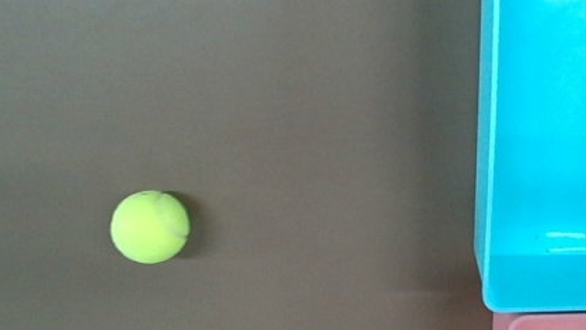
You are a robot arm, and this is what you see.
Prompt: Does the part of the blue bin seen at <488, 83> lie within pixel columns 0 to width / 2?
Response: No

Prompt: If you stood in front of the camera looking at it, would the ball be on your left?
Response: No

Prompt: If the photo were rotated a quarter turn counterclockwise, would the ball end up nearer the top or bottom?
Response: Bottom

